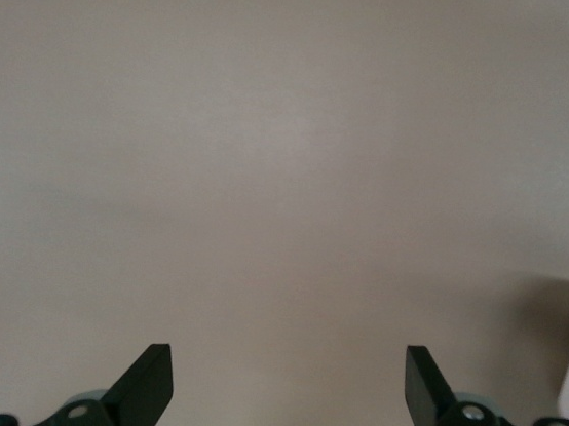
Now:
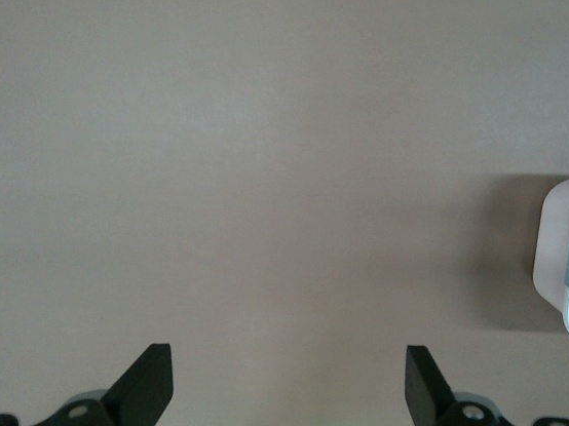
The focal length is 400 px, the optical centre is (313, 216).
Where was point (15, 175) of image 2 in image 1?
[58, 181]
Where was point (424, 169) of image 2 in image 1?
[455, 253]
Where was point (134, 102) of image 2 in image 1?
[174, 132]
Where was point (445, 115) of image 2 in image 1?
[488, 200]
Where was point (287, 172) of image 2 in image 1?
[308, 228]
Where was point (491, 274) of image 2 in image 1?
[511, 381]
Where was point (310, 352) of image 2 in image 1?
[300, 416]
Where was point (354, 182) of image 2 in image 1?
[377, 251]
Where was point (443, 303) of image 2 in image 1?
hidden
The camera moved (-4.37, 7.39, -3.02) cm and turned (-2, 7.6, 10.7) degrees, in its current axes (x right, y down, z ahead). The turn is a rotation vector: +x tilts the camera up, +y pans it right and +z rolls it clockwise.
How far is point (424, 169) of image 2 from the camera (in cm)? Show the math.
Match in image 1: (455, 253)
Lens distortion: small
Corrected for the turn = (455, 253) rotated by (2, -7.6, -10.7) degrees = (401, 217)
Disparity in y = 217 - 169 = 48 px
Pixels from centre = 217 - 216 = 1 px
Depth = (focal length × move down - pixels from centre × move ahead) / disparity = (400 × 7.39 - 1 × (-3.02)) / 48 = (2956 - (-3.02)) / 48 = 2959.02 / 48 = 61.6 cm
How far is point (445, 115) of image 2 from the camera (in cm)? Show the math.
Match in image 1: (488, 200)
Lens distortion: small
Corrected for the turn = (488, 200) rotated by (2, -7.6, -10.7) degrees = (422, 161)
Disparity in y = 161 - 115 = 46 px
Pixels from centre = 161 - 216 = -55 px
Depth = (focal length × move down - pixels from centre × move ahead) / disparity = (400 × 7.39 - (-55) × (-3.02)) / 46 = (2956 - 166.1) / 46 = 2789.9 / 46 = 60.6 cm
